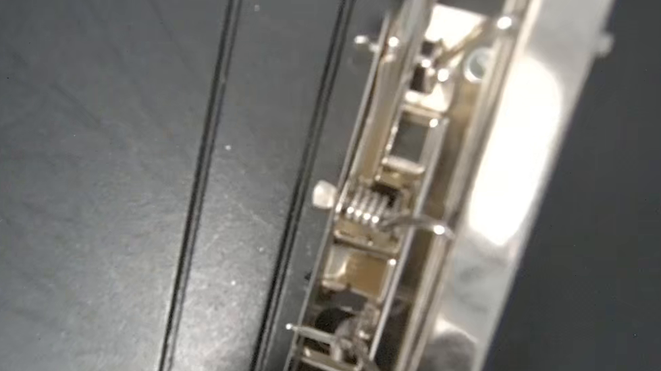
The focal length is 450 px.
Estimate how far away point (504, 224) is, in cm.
7.4
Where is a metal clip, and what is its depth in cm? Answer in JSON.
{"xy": [473, 87], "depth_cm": 7.5}
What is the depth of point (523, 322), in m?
0.083
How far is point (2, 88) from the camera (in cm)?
9.5
